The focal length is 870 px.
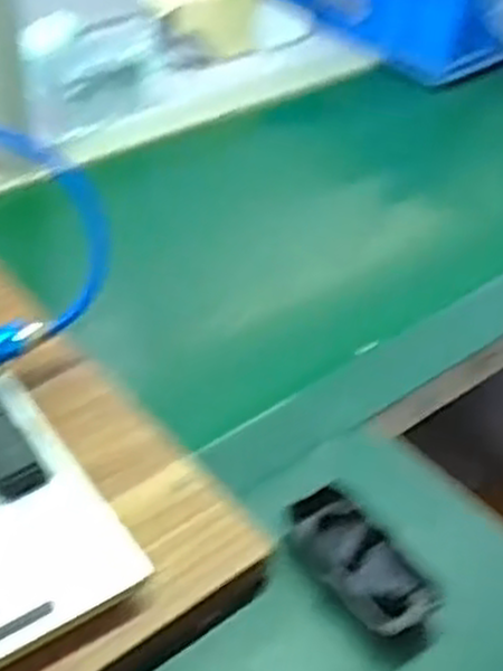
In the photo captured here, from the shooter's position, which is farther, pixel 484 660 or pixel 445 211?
pixel 445 211

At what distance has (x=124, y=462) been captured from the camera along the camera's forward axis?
1.952 feet

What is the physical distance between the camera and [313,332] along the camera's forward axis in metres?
1.403

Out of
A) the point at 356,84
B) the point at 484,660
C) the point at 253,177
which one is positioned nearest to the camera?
the point at 484,660

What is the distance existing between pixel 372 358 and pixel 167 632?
307mm

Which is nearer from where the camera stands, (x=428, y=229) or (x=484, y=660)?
(x=484, y=660)

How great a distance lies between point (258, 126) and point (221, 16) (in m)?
0.162

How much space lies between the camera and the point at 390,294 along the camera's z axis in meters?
1.350

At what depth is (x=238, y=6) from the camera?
111.6cm

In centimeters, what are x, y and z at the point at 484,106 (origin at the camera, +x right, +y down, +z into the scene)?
(32.7, -31.9, 123.4)

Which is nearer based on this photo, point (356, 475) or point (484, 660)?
point (484, 660)

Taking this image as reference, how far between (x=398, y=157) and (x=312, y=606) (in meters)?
0.837

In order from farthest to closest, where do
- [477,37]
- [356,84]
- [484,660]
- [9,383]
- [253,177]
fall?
[253,177], [356,84], [477,37], [9,383], [484,660]

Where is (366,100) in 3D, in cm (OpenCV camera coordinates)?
(15.3, -31.4, 117.7)

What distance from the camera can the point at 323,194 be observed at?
1288 mm

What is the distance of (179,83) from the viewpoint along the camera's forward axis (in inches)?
43.21

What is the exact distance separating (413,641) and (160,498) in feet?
0.598

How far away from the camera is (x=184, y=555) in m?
0.527

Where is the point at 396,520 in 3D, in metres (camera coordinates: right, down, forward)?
(0.100, 0.128, 0.595)

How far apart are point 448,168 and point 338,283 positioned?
0.239 m

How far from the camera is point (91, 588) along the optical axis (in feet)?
1.600

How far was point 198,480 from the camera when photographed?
0.578 metres

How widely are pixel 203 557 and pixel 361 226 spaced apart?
85.6 cm
